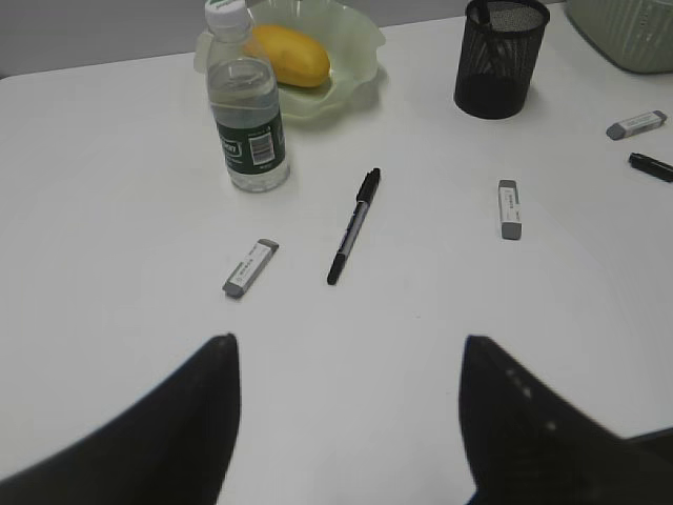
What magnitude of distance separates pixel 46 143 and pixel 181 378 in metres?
0.56

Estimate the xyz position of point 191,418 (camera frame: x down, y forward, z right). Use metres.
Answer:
(0.031, 0.088, -0.024)

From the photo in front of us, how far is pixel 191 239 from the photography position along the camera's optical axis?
0.46 meters

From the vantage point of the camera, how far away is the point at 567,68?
0.62m

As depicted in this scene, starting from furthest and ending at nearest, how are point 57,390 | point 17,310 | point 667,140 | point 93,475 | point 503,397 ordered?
point 667,140, point 17,310, point 57,390, point 503,397, point 93,475

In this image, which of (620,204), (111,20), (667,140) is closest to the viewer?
(620,204)

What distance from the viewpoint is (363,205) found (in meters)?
0.47

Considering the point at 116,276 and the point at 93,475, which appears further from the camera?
the point at 116,276

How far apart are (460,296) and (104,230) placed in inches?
12.57

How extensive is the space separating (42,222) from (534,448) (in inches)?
19.93

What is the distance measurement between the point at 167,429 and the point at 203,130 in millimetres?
521

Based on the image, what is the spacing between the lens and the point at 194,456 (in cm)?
9.0

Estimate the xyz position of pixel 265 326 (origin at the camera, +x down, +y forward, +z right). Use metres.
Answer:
(0.072, 0.400, -0.055)

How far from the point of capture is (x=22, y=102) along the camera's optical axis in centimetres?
61.4

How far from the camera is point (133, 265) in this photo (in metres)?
0.45

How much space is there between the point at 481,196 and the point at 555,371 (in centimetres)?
17.8

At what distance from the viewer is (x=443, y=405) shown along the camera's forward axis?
35.3cm

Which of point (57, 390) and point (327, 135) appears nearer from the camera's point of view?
point (57, 390)

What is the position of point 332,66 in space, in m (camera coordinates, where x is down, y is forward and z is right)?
(-0.204, 0.637, -0.005)

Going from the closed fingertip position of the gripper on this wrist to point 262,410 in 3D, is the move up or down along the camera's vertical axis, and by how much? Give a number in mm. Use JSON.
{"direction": "down", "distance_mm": 90}

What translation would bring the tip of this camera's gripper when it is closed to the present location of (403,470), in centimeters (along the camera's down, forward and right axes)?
(11.7, 20.6, 3.9)

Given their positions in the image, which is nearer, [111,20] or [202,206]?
[202,206]

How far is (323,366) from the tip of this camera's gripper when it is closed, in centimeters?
26.3

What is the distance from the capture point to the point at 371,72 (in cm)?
55.2

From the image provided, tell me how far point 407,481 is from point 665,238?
30.3 centimetres

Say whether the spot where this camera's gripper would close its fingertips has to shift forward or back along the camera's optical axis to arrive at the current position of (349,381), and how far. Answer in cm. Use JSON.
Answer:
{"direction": "forward", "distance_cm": 24.7}

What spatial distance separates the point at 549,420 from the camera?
3.23 inches
